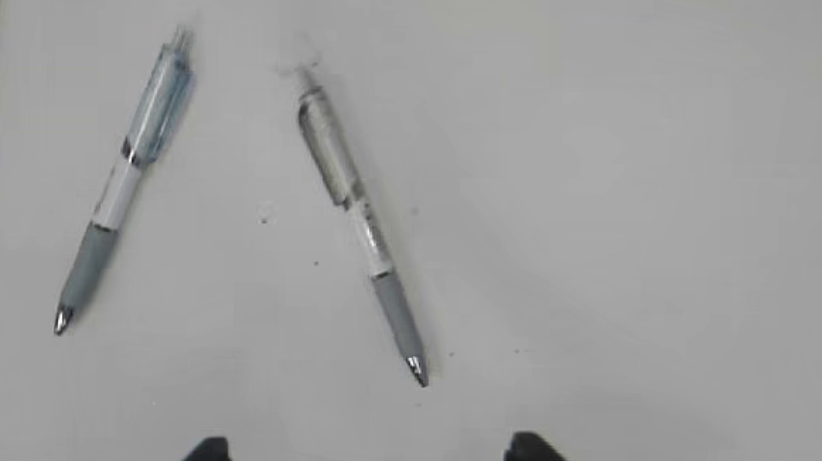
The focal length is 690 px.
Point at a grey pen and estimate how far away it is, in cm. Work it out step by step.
Position in the image: (317, 120)
Edge pixels: (297, 73), (428, 385)
Size in the image = sqrt((428 - 297)**2 + (385 - 73)**2) = 338 px
Physical size ~ 14.9 cm
Distance = focal length * physical size / size in the image = 690 * 14.9 / 338 = 30.4 cm
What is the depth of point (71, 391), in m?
0.33
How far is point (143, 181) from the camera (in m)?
0.31
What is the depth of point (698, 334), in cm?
31.0
